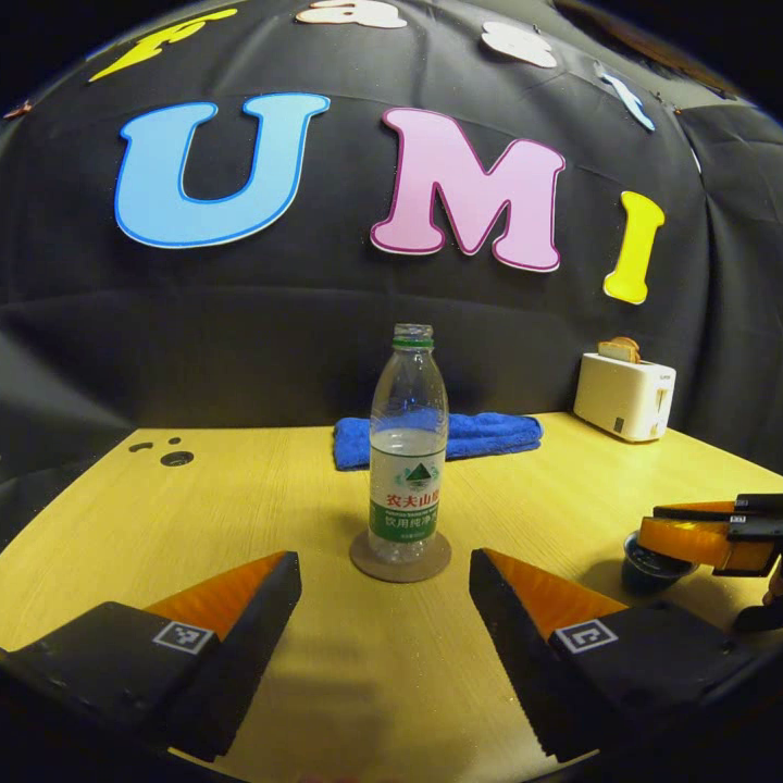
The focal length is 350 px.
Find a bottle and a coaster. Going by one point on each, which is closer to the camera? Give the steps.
Bottle: at (411, 395), depth ≈ 24.3 cm
Coaster: at (392, 572), depth ≈ 27.0 cm
Compare the depths: 24.3 < 27.0
Closer: bottle
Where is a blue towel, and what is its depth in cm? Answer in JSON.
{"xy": [488, 433], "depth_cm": 54.5}
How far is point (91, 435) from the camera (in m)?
0.503
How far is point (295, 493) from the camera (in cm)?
41.0
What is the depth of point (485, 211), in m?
0.478
